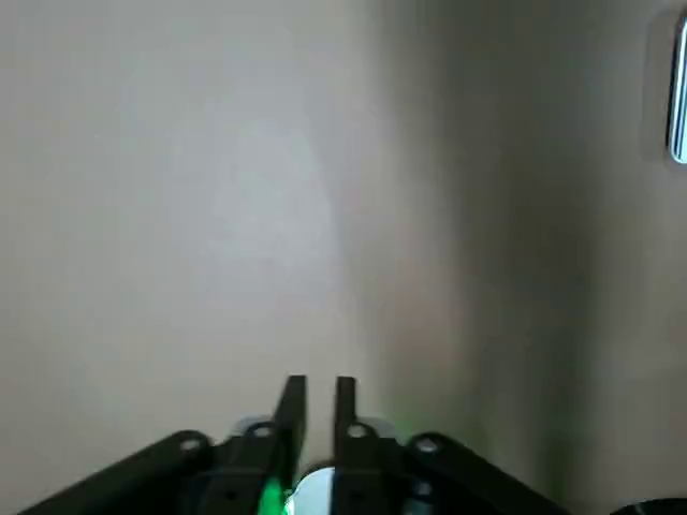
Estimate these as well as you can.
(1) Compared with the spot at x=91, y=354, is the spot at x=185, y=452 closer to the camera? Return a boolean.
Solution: True
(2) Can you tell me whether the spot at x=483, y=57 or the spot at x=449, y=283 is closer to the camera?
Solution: It looks like the spot at x=483, y=57 is nearer.
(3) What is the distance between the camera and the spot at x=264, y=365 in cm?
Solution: Looks like 57.2cm.
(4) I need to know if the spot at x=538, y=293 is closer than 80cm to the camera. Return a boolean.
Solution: True
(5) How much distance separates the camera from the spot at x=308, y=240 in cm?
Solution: Roughly 49.1cm from the viewpoint.
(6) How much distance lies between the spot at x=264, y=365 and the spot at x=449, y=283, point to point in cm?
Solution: Straight line: 27.1cm.
